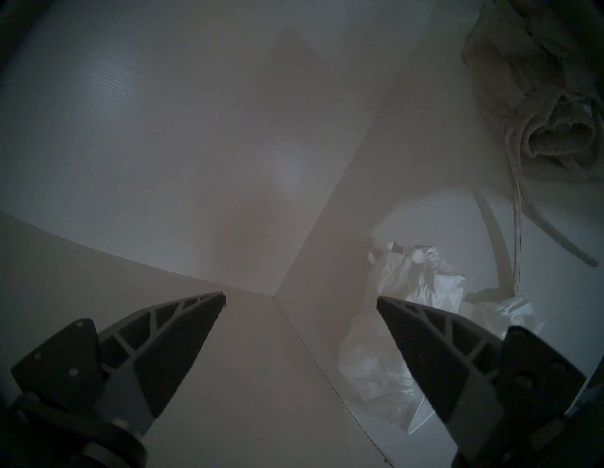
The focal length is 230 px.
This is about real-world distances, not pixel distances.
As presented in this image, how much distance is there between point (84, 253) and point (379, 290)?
0.438m

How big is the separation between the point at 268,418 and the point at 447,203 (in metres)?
0.366

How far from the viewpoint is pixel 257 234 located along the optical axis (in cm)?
46.8

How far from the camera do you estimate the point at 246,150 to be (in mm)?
395

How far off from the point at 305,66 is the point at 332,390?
555mm

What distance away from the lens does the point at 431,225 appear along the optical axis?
322mm

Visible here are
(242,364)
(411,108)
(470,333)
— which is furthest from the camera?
(411,108)

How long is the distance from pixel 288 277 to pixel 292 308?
7.6 centimetres

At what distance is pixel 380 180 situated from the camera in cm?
42.6

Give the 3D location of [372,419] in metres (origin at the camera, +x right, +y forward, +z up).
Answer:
(0.100, 0.284, -0.261)

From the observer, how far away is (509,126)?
217 millimetres

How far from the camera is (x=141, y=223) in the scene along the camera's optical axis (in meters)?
0.352

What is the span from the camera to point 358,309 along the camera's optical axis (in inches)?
14.45

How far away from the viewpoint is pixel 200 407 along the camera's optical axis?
20.8cm

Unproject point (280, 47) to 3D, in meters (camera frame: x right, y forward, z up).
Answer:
(-0.034, 0.353, 0.316)

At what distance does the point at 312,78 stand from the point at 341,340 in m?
0.466

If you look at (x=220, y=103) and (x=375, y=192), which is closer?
(x=220, y=103)

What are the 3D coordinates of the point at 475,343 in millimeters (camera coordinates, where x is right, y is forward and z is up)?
(55, 64, -35)

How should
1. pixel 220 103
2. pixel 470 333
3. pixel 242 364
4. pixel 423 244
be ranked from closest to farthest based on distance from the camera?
pixel 470 333
pixel 242 364
pixel 423 244
pixel 220 103

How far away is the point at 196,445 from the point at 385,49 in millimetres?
709

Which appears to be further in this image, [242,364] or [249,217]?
[249,217]

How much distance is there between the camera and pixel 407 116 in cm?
42.3

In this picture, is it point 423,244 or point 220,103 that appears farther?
point 220,103
